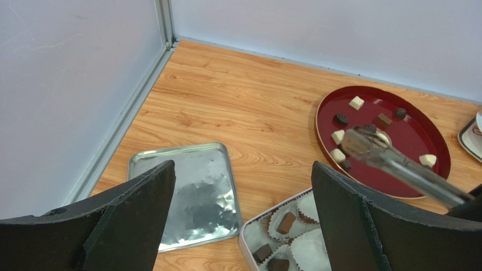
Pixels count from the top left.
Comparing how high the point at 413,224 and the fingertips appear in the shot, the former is lower.
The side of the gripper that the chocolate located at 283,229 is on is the right.
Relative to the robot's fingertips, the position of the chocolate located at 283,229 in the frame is lower.
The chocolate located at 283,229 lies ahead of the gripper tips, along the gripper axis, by 2.4 inches.
